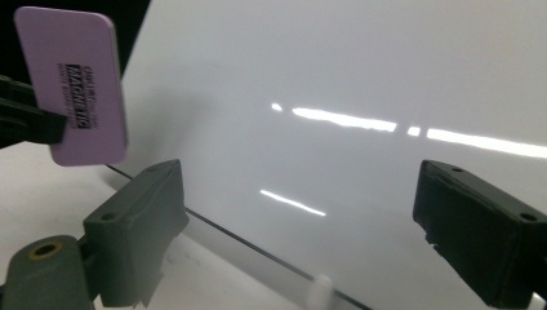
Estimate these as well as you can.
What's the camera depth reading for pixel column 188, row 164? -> 0.241 m
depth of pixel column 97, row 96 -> 0.194 m
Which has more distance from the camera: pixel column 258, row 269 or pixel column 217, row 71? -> pixel column 217, row 71
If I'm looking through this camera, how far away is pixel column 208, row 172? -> 0.229 m
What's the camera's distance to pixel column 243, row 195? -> 0.208 m
